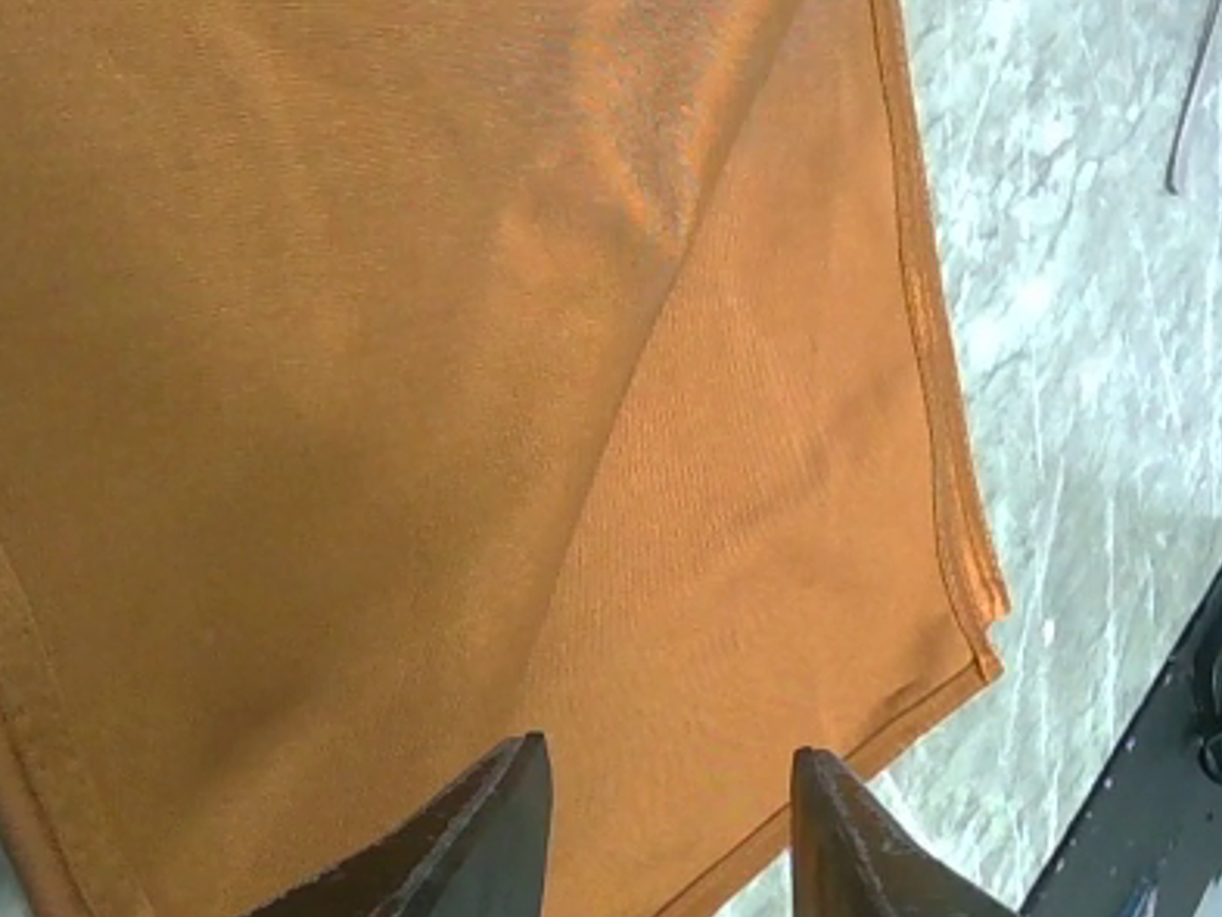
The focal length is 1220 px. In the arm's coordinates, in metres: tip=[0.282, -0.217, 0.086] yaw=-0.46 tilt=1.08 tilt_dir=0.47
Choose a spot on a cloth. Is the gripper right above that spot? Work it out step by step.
Cloth: at (349, 327)
Where the gripper would land: (356, 708)
Gap right in the image ≈ 0.001 m
Gap up in the image ≈ 0.059 m
Image right, in the arm's axes = (cos(yaw), sin(yaw)) = (cos(-0.46), sin(-0.46)) = (0.896, -0.444)
Image up, in the arm's axes = (-sin(yaw), cos(yaw)) = (0.444, 0.896)
Move = gap right × image right + gap up × image up = 0.001 × (0.896, -0.444) + 0.059 × (0.444, 0.896) = (0.027, 0.052) m
Goal = tip + move = (0.282, -0.217) + (0.027, 0.052) = (0.309, -0.165) m
Distance to move = √(0.027² + 0.052²) = 0.059 m
Lined up (within 0.02 m)? 0.059 ≥ 0.02, so no
